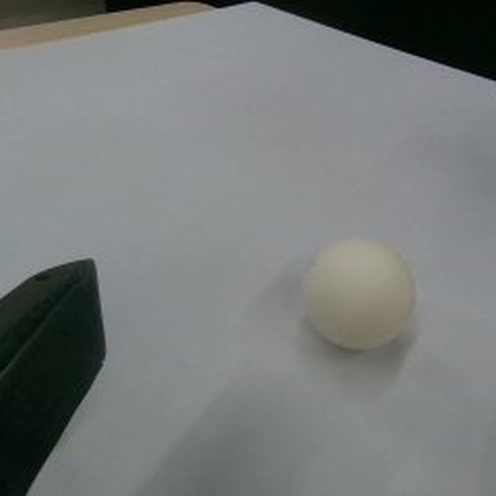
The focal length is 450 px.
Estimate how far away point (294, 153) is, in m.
0.273
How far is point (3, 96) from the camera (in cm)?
28.2
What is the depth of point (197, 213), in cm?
21.9
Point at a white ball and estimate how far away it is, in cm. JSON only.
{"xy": [360, 288], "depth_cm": 14.8}
